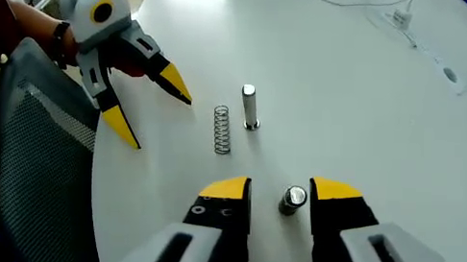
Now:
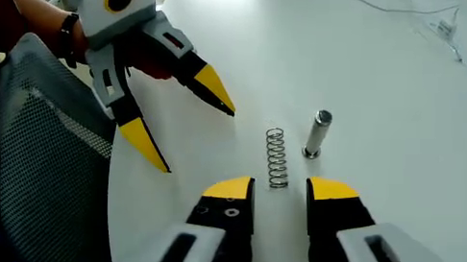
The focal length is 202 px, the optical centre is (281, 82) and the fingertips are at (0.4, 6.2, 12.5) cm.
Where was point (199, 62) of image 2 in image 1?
[164, 62]
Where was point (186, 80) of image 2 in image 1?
[155, 76]
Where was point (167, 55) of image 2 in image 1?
[140, 56]
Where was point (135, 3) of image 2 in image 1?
[115, 15]
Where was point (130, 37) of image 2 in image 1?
[111, 43]
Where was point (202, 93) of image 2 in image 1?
[166, 86]
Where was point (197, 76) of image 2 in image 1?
[162, 73]
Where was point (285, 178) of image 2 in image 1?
[227, 146]
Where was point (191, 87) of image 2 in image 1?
[158, 82]
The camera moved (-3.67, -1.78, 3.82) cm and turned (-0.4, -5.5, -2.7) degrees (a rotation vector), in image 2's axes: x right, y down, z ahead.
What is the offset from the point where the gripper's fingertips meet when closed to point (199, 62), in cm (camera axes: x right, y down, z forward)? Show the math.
Same point in image 1: (164, 62)
Lens distortion: too large to triangulate
Depth ≈ 16.9 cm
Right of the camera ≈ -7.3 cm
Down from the camera ≈ -1.8 cm
From the fingertips = (right, down, depth) - fingertips = (-7.3, -1.8, 16.9) - (0.4, 6.2, 12.5) = (-7.7, -8.0, 4.4) cm
Between the fingers? no
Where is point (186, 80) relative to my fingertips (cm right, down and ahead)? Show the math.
Same point in image 1: (155, 76)
Lens distortion: too large to triangulate
Depth ≈ 16.7 cm
Right of the camera ≈ -8.4 cm
Down from the camera ≈ -0.2 cm
From the fingertips = (right, down, depth) - fingertips = (-8.4, -0.2, 16.7) - (0.4, 6.2, 12.5) = (-8.8, -6.4, 4.2) cm
Between the fingers? no
